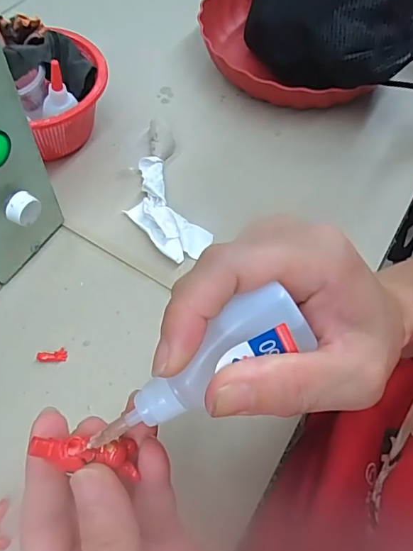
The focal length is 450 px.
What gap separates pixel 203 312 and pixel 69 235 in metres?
0.303

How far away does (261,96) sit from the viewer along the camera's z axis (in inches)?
20.06

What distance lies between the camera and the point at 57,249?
40.8cm

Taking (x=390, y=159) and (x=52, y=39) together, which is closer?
(x=52, y=39)

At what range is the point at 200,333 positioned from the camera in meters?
0.147

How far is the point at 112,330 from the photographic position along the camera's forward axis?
0.379 meters

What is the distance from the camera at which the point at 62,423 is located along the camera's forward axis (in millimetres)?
179

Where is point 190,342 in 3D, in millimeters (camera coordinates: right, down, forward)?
(-5, 22, 146)

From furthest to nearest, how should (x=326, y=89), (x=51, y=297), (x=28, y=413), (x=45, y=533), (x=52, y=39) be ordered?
1. (x=326, y=89)
2. (x=52, y=39)
3. (x=51, y=297)
4. (x=28, y=413)
5. (x=45, y=533)

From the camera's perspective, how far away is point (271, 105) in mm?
516

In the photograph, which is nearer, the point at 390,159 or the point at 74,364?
the point at 74,364

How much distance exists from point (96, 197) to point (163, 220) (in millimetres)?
78

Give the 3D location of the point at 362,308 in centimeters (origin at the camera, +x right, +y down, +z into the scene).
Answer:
(5.6, 1.2, 16.8)

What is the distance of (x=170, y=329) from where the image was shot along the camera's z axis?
0.147m

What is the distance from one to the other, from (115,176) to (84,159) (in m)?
0.039

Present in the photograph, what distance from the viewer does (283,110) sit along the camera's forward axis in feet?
1.689

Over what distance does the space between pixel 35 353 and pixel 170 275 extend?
0.131 m

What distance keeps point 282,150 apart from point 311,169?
1.48 inches

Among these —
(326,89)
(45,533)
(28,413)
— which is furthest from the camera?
(326,89)

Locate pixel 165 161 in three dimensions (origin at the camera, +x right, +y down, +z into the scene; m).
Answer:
(-0.044, -0.121, 0.471)

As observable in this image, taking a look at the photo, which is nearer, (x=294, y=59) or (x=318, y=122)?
(x=294, y=59)

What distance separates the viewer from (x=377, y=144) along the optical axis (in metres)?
0.515

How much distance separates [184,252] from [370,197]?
0.203m
